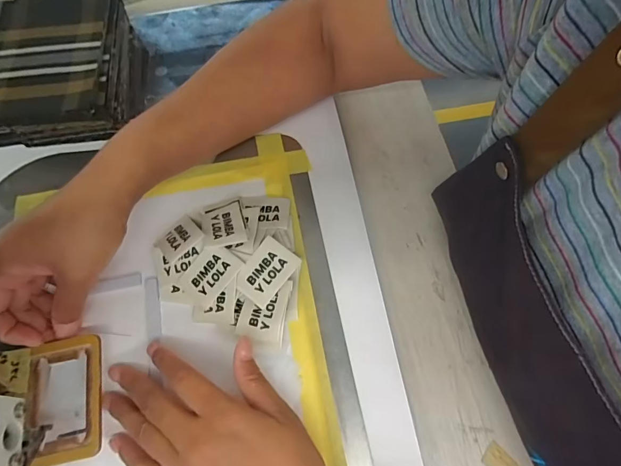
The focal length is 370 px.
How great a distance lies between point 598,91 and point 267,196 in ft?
0.783

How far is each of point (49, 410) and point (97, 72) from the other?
11.08 inches

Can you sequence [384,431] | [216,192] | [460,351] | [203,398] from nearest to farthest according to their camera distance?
1. [203,398]
2. [384,431]
3. [460,351]
4. [216,192]

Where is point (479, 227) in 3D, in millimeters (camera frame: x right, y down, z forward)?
(118, -4, 262)

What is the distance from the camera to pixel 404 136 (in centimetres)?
37.9

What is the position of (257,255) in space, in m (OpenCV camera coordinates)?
(-0.042, 0.018, 0.298)

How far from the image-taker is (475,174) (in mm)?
258

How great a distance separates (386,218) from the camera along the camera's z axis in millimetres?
347

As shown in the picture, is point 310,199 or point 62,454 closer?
point 62,454

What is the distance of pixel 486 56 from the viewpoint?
0.831ft

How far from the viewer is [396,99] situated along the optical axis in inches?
15.68

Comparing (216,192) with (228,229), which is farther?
(216,192)

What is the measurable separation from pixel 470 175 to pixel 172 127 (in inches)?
8.52

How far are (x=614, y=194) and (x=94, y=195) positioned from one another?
0.310 m

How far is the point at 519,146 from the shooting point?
22.6 centimetres

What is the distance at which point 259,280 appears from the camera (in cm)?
29.6

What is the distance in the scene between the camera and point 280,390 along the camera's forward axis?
0.908ft

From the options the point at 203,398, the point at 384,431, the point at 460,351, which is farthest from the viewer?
the point at 460,351

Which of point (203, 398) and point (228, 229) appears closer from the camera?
point (203, 398)

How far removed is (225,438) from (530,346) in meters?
0.185

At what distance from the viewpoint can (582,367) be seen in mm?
181

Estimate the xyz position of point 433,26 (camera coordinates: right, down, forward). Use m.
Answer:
(0.082, -0.138, 0.250)

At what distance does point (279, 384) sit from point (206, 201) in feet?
0.552
